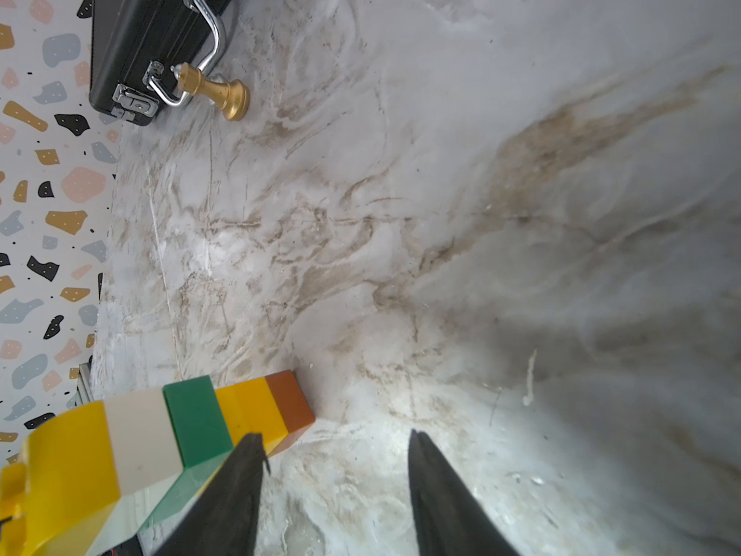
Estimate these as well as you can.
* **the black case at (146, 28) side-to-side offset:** 6.8 in left.
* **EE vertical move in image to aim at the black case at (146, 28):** Up.
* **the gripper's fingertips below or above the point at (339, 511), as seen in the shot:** Above.
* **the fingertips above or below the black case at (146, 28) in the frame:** Below.
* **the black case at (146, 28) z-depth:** 11.4 in.
